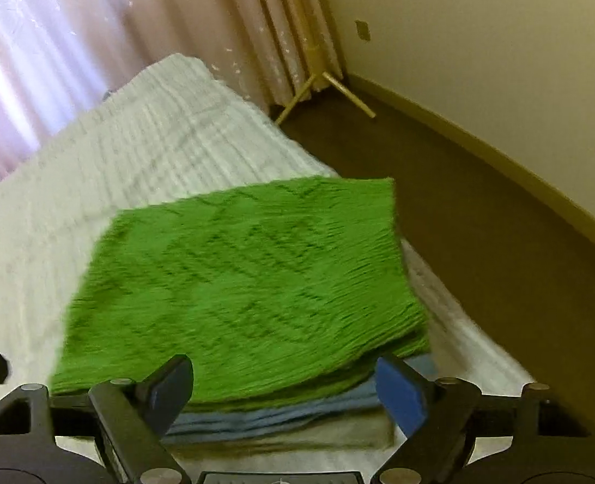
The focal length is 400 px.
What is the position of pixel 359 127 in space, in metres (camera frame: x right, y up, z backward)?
(0.284, 0.514, -1.766)

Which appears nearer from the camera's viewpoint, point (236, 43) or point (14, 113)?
point (14, 113)

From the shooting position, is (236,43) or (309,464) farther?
(236,43)

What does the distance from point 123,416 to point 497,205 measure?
1.42 metres

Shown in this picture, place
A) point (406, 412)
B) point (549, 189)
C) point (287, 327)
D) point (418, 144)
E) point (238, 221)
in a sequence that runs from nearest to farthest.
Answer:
point (406, 412) → point (287, 327) → point (238, 221) → point (549, 189) → point (418, 144)

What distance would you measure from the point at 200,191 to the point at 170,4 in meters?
1.28

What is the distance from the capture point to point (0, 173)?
1.37m

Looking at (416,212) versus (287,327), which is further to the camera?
(416,212)

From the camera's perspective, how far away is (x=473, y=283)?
1140 mm

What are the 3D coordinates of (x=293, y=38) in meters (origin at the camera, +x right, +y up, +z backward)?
(-0.007, 0.960, -1.740)

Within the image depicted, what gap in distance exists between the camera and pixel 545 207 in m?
1.22

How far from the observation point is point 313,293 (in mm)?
294

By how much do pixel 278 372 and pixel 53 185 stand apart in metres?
0.74

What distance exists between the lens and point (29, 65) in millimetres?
1215

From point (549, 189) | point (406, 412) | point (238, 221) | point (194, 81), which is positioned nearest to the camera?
point (406, 412)

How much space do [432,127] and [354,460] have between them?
1.56m

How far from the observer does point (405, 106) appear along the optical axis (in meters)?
1.70

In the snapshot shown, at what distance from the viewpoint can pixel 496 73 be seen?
1099mm

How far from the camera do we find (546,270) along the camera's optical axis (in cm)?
107.7

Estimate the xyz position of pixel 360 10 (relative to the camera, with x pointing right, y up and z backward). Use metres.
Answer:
(0.285, 1.011, -1.550)

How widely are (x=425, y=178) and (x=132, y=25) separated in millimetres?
1313

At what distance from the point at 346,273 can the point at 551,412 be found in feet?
0.73

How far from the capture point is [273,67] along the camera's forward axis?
179.2cm
